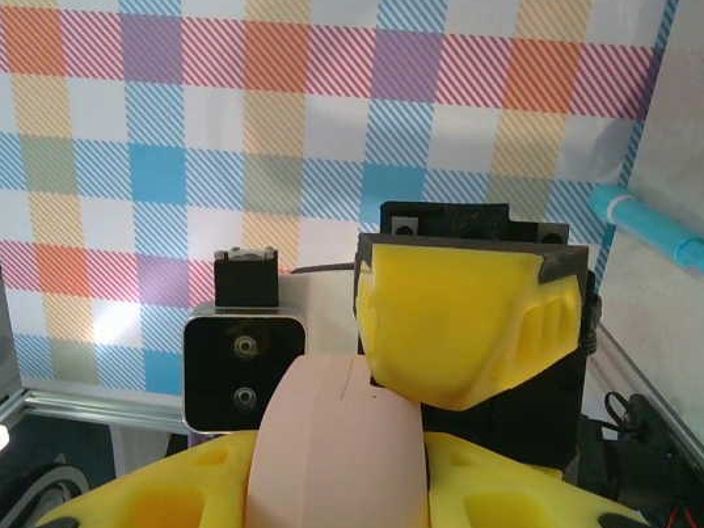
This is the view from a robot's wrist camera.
camera depth of the point at (33, 91):
72.6cm
farther from camera (the point at (528, 176) vs the point at (15, 363)):
the point at (15, 363)
the point at (513, 131) z distance from camera:
70.3cm
the point at (420, 380) camera distance:
8.7cm
sensor-to-point at (395, 227) distance:
17.1cm
distance camera to the point at (257, 25):
67.6cm
